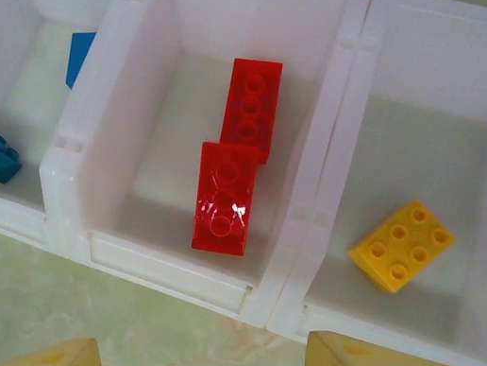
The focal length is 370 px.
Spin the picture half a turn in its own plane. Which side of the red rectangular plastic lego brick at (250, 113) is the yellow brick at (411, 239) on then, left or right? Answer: Left.
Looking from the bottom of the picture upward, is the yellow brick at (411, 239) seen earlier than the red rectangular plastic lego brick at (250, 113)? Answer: Yes.
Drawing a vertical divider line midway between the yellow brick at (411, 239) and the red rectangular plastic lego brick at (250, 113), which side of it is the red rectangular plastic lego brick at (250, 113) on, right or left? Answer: Left.
